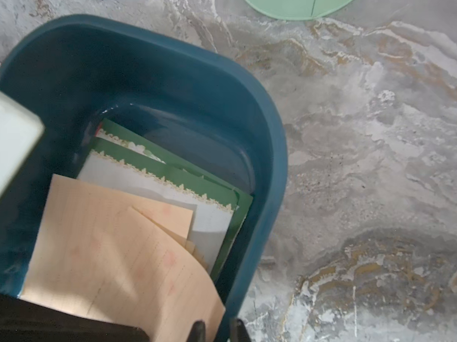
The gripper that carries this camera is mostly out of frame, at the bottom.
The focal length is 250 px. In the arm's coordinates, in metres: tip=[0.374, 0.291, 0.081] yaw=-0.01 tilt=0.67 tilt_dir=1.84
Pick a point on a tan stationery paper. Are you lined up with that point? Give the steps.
Tan stationery paper: pixel (109, 269)
Where the gripper would land, going straight down: (226, 328)
Error right in the picture ≈ -0.074 m
Error up in the picture ≈ 0.017 m
Picture right, in the arm's axes = (cos(yaw), sin(yaw)) = (cos(-0.01), sin(-0.01)) = (1.000, -0.010)
Picture up, in the arm's axes = (-sin(yaw), cos(yaw)) = (0.010, 1.000)
Move = error right × picture right + error up × picture up = -0.074 × (1.000, -0.010) + 0.017 × (0.010, 1.000) = (-0.074, 0.018) m
Target = tip + move = (0.374, 0.291) + (-0.074, 0.018) = (0.300, 0.309) m
Length of the move = √((-0.074)² + 0.018²) = 0.076 m
Lined up (within 0.02 m)? 0.076 ≥ 0.02, so no
